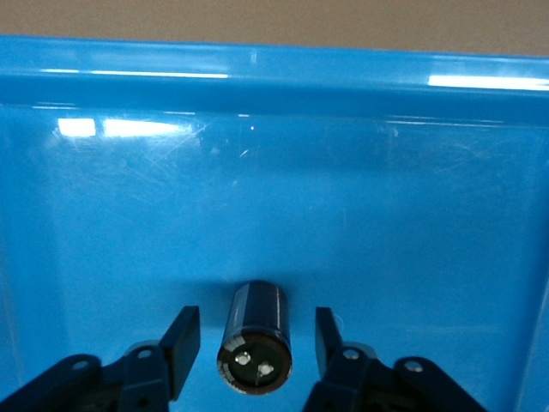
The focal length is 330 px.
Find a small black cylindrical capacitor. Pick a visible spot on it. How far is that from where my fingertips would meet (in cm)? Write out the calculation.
Where the fingertips would meet: at (256, 335), depth ≈ 16.4 cm
Small black cylindrical capacitor: at (254, 348), depth ≈ 12.9 cm
Ahead = object depth − fingertip depth = 12.9 − 16.4 = -3.5 cm
Right of the fingertips ≈ 0.1 cm
Down from the fingertips ≈ -0.8 cm
Straight-line distance = √(ahead² + right² + down²) = √((-3.5)² + 0.1² + (-0.8)²) = 3.6 cm
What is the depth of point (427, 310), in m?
0.18
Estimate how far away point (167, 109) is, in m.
0.15
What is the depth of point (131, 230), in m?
0.17
